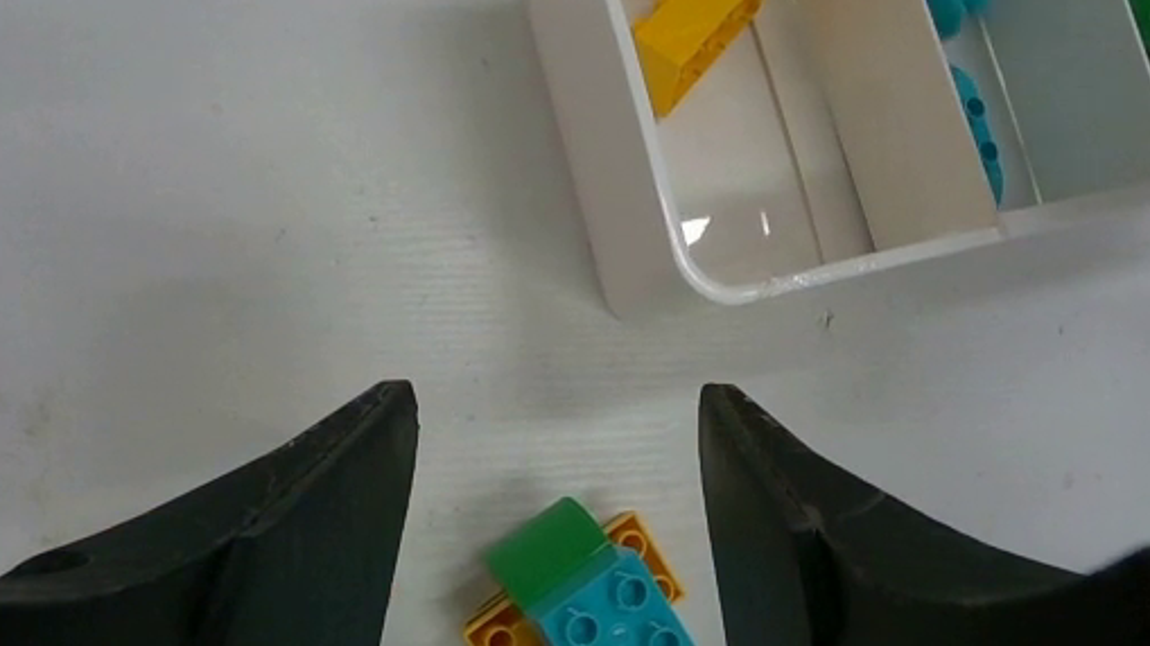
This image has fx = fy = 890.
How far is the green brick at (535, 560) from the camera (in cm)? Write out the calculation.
Real size ≈ 3.1 cm
Endpoints: (501, 583), (593, 522)
Size in the image = sqrt((593 - 501)^2 + (583 - 522)^2) = 110 px
Depth = focal length * real size / size in the image = 890 * 3.1 / 110 = 25.1 cm
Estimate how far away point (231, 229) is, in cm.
27.0
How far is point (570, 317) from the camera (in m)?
0.297
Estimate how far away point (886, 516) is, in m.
0.089
